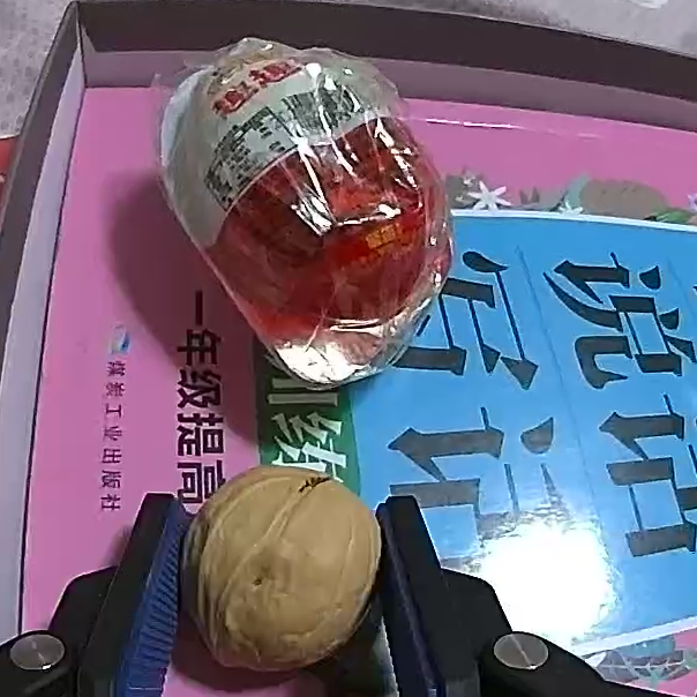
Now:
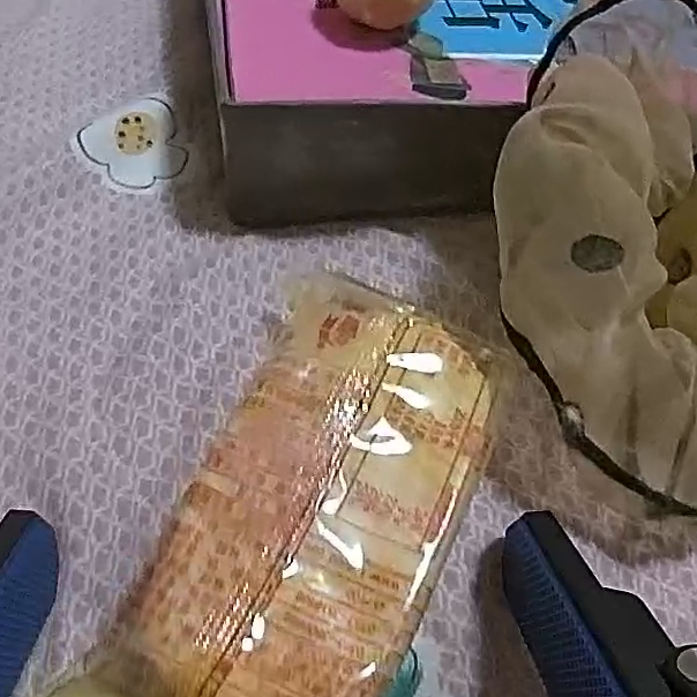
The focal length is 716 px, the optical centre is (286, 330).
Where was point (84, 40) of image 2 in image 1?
out of view
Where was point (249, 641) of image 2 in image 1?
out of view
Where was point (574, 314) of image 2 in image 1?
out of view
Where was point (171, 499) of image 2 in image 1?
out of view
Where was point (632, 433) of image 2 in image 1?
out of view
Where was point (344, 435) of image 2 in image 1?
out of view
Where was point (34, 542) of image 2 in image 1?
out of view
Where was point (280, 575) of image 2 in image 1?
out of view
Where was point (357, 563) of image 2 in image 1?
out of view
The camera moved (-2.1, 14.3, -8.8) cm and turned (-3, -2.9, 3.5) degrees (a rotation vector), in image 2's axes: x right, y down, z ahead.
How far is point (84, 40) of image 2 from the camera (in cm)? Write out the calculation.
Match in image 1: out of view, so can't triangulate
Depth by eye ≈ 20.3 cm
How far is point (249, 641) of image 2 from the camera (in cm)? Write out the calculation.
Match in image 1: out of view, so can't triangulate
Depth by eye ≈ 9.0 cm
